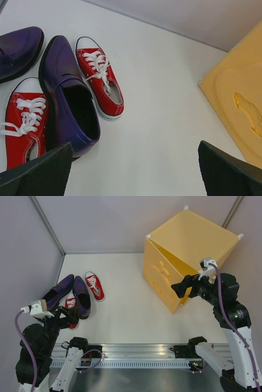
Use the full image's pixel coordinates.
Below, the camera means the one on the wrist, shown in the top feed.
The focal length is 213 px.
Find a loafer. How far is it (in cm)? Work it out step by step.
Location: (68, 96)
Edge pixels: (47, 99), (91, 94)
Apparent size = sqrt((91 - 47)^2 + (99 - 94)^2) = 44 px
True size ≈ 9.6 cm
Depth = focal length * true size / apparent size = 213 * 9.6 / 44 = 46.5 cm
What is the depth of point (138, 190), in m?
0.481
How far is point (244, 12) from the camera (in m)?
0.756
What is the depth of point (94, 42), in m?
0.585
